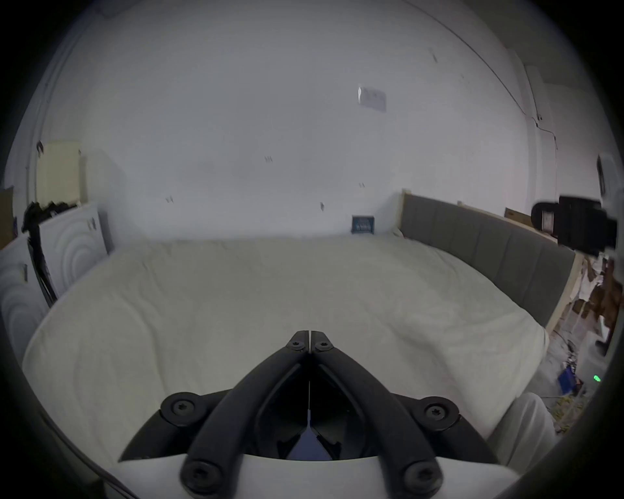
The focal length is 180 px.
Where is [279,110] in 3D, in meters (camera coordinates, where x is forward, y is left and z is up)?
(0.877, 0.196, 0.824)

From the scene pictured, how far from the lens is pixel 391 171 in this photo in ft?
3.883

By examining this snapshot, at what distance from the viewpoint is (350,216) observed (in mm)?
1235

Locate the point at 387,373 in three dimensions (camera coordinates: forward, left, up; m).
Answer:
(0.312, -0.157, -0.256)

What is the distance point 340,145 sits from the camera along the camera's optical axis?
1.043m

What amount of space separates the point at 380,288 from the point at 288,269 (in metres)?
0.348

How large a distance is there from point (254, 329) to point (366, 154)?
46.90 inches

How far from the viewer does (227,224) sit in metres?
1.055

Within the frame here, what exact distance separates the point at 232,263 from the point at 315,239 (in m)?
0.509

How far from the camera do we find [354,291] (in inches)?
23.04

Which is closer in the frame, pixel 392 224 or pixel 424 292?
pixel 424 292

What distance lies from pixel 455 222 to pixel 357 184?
2.179 feet

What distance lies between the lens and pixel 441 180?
1314mm

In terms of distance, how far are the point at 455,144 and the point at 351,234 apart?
1410 mm

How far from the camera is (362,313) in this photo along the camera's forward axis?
48.6cm

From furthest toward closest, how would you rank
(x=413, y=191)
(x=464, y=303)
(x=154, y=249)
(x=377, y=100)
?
(x=413, y=191), (x=377, y=100), (x=154, y=249), (x=464, y=303)

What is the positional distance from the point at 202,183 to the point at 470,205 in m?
2.468

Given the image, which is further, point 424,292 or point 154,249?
point 154,249

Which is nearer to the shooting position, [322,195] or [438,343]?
[438,343]

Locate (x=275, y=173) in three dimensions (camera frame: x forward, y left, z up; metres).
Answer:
(1.021, 0.220, 0.456)

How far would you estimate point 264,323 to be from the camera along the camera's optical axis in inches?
17.06

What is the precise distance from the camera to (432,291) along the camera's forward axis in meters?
0.571

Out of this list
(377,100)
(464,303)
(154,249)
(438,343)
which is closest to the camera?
(438,343)
